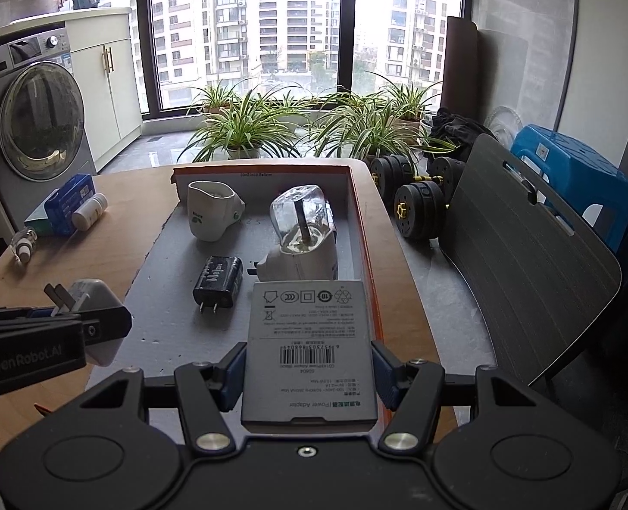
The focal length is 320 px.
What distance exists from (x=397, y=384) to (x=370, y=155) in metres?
1.198

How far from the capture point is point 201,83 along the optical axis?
5.677ft

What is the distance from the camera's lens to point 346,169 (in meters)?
0.392

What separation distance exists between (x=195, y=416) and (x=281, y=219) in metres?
0.197

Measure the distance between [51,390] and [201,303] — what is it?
0.549 feet

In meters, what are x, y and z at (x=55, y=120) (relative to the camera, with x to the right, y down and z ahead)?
(-1.052, -0.574, 0.915)

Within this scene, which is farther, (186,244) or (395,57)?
(395,57)

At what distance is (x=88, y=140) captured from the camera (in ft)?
4.068

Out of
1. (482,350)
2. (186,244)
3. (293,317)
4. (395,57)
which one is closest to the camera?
(293,317)

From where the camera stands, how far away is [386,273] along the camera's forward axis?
0.312 metres

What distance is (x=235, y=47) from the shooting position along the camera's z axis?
62.85 inches

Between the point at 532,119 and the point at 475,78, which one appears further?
the point at 475,78

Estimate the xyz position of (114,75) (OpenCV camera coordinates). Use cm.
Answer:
(-110.5, -103.4, 134.5)

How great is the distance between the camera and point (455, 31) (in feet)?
4.104

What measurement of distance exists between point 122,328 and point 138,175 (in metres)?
0.447

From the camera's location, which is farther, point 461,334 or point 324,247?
point 461,334

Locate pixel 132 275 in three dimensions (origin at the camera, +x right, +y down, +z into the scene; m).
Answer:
(-0.194, 0.020, 0.305)

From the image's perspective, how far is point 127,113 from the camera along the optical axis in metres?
1.574

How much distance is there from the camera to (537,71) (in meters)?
0.948

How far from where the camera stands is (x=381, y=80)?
1.711m

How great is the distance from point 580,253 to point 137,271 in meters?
0.693

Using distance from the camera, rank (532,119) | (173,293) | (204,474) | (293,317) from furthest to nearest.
(532,119)
(173,293)
(293,317)
(204,474)

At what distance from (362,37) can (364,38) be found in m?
0.016
